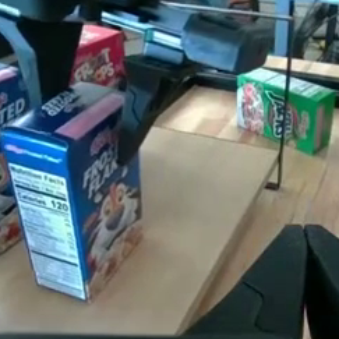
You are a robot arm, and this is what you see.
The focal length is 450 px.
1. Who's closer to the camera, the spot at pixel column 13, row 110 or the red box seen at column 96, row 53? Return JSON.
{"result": "spot at pixel column 13, row 110"}
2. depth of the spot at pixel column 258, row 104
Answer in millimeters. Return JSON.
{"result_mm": 556}
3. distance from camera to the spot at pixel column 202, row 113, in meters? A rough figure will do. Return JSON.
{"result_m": 0.64}
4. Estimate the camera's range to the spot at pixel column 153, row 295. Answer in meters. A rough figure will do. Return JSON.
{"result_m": 0.31}
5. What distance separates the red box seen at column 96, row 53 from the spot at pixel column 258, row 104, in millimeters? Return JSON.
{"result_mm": 234}
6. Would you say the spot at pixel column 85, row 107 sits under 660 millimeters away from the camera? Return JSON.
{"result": true}
